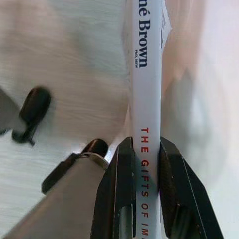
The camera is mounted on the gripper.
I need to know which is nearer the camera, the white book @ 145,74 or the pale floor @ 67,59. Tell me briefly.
The white book.
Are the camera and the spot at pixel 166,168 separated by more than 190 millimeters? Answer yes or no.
No
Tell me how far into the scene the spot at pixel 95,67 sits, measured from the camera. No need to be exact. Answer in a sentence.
I'd say 646 millimeters.
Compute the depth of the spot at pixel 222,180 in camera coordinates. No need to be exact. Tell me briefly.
Around 200 millimeters.
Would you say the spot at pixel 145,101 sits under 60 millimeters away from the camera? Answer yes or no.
No
